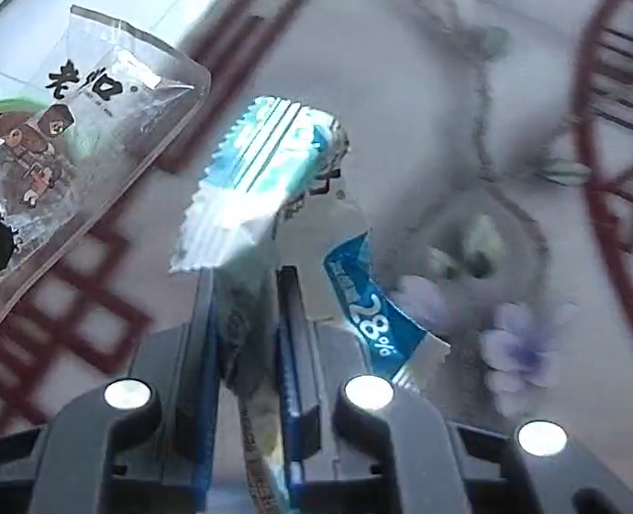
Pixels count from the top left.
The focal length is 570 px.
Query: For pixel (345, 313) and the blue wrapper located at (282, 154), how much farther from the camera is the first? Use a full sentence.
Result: Taking the blue wrapper located at (282, 154) as the reference, pixel (345, 313) is farther away by 2.6 cm.
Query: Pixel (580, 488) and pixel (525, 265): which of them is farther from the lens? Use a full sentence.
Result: When pixel (580, 488) and pixel (525, 265) are compared by camera distance, the farther is pixel (525, 265).
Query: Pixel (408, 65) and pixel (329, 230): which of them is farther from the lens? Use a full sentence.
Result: Between pixel (408, 65) and pixel (329, 230), the one lying at greater depth is pixel (408, 65).
